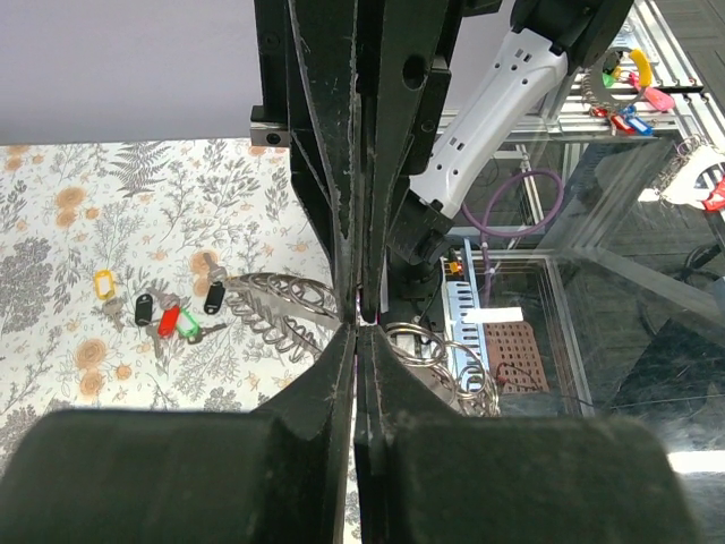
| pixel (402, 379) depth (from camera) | 0.094 metres |
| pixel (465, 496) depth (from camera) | 0.030 metres |
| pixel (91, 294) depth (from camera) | 0.599 metres |
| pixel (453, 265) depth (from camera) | 0.613 metres |
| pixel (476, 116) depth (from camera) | 0.454 metres |
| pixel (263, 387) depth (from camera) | 0.532 metres |
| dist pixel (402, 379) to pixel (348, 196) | 0.067 metres |
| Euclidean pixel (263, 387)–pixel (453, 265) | 0.298 metres |
